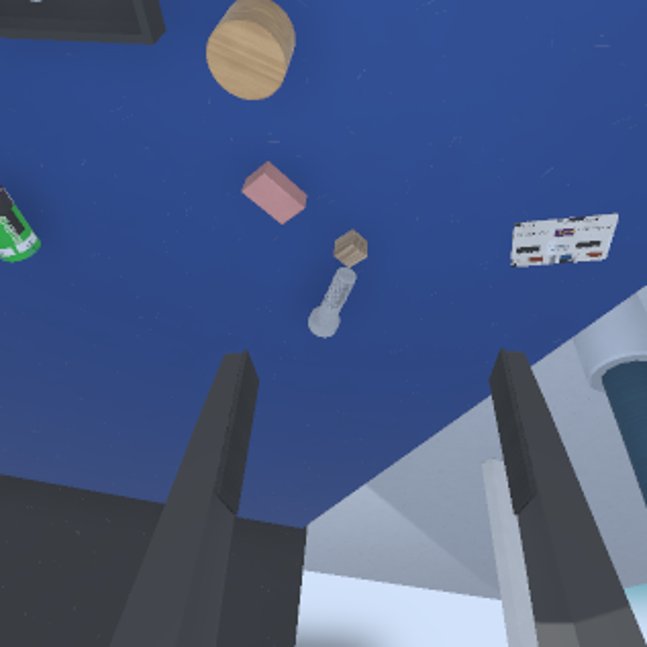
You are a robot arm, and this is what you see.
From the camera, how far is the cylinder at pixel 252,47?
Roughly 253mm.
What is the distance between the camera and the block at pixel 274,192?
Roughly 364mm.
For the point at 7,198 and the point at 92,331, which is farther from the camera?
The point at 92,331.
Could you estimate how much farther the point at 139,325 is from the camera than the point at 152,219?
Roughly 129mm.
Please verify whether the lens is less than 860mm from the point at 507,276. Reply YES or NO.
YES.
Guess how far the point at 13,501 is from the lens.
Roughly 948mm.
